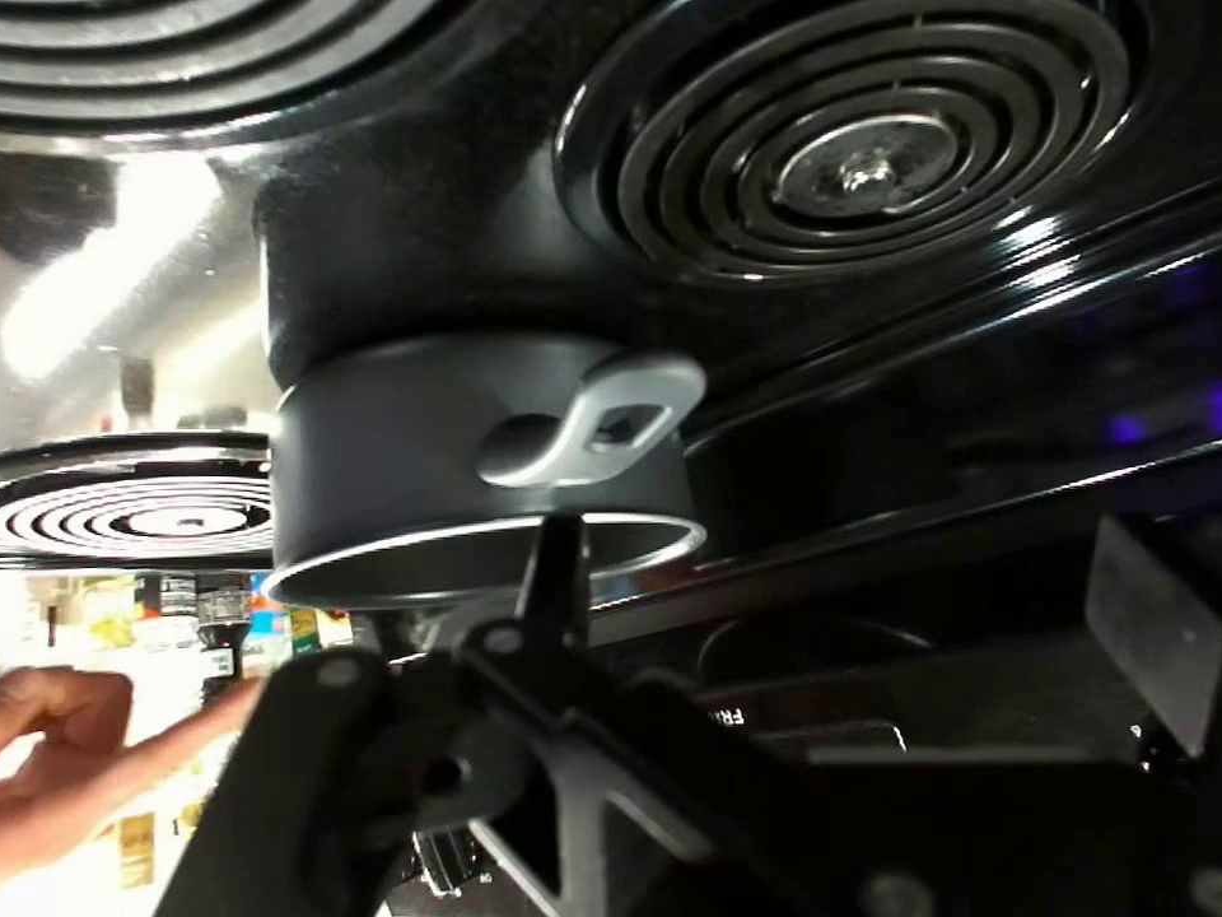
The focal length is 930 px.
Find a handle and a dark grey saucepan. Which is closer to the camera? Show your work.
Handle: at (642, 390), depth: about 21.1 cm
Dark grey saucepan: at (460, 434), depth: about 34.0 cm
Depths: 21.1 < 34.0
Closer to the camera: handle
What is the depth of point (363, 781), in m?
0.10
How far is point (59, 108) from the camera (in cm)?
20.5
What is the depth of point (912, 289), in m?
0.41
